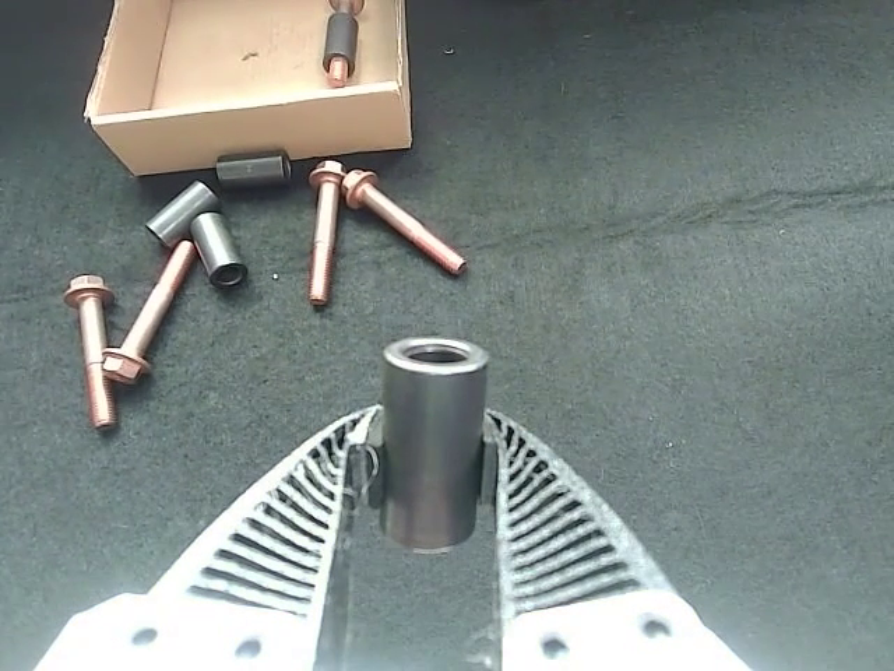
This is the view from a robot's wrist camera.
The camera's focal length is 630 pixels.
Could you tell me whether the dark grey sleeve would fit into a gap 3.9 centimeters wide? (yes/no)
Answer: Yes.
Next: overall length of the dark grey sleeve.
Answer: Approximately 4.2 centimeters.
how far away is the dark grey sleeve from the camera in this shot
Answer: Approximately 11.7 centimeters.
